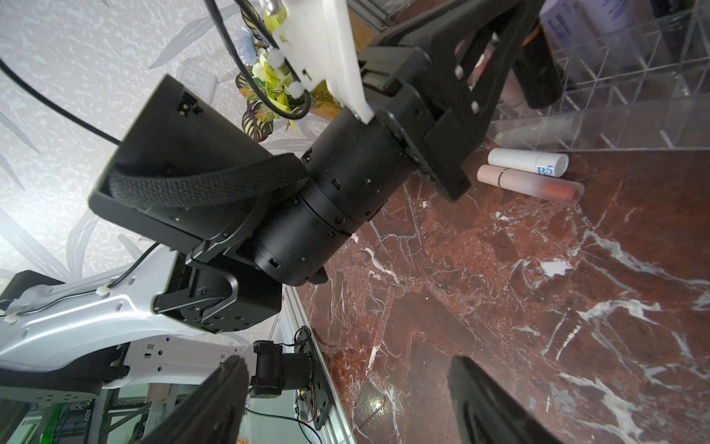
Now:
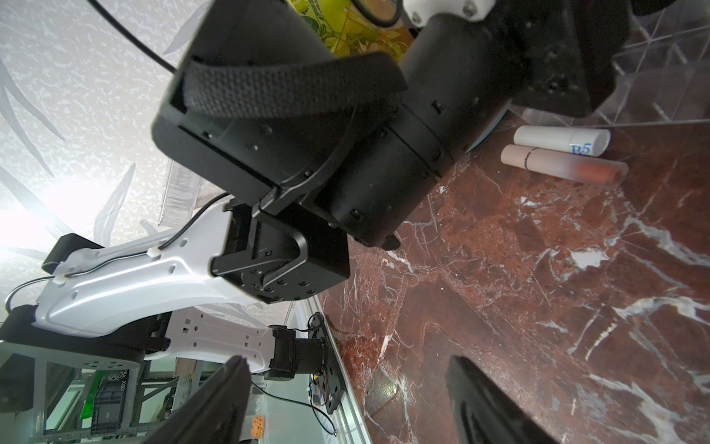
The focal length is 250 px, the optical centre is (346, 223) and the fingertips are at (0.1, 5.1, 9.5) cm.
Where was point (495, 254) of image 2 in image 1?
[475, 264]
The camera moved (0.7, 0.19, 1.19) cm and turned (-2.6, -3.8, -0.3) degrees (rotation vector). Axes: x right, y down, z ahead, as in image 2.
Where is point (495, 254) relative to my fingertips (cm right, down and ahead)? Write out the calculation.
Same point in image 1: (475, 264)
Lens distortion: small
With the camera's turn undone = (475, 264) rotated by (2.6, 3.8, 0.3) degrees = (496, 254)
Parallax in x = 496 - 495 = 1 px, too small to triangulate
Depth ~ 25.7 cm
Right of the camera ~ 15.3 cm
Down from the camera ~ 3.0 cm
From the fingertips = (right, down, depth) - fingertips = (15.3, 3.0, 25.7) - (0.1, 5.1, 9.5) = (15.2, -2.1, 16.2) cm
Between the fingers? no
